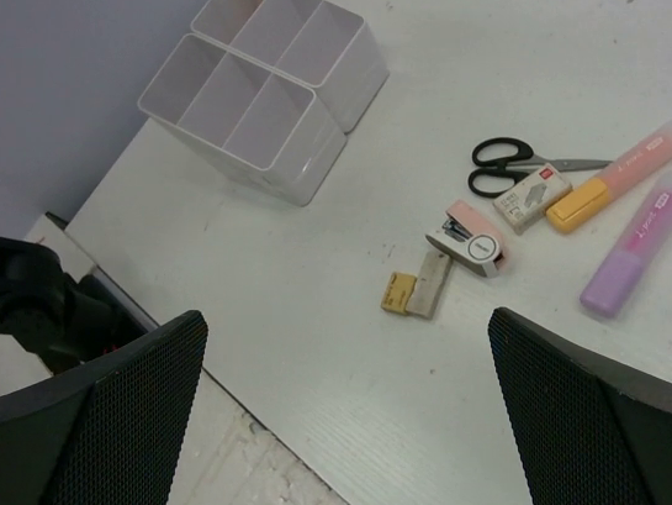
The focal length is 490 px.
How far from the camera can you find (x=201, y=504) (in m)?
0.402

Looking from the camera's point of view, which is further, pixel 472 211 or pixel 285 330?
pixel 285 330

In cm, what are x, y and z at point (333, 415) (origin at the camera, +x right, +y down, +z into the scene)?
(-0.2, 13.0, 38.8)

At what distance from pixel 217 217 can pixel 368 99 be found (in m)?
0.214

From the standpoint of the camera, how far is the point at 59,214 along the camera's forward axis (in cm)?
74.8

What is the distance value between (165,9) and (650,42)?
654 millimetres

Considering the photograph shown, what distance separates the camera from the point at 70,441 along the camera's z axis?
7.9cm

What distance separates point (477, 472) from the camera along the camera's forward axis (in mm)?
320

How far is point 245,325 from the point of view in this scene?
471mm

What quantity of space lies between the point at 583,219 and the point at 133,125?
678mm

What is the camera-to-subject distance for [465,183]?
0.423m

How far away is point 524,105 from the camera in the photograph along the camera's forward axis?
42.8 cm

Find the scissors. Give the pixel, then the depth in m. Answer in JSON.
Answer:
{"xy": [502, 159], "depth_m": 0.409}

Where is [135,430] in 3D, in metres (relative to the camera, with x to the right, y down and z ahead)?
(-0.042, 0.037, 0.102)

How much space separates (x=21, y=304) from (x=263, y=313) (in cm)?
21.1

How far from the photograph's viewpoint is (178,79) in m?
0.500

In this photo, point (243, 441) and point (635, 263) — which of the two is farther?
point (243, 441)

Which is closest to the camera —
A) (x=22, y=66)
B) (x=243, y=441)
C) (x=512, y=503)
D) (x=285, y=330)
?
(x=512, y=503)
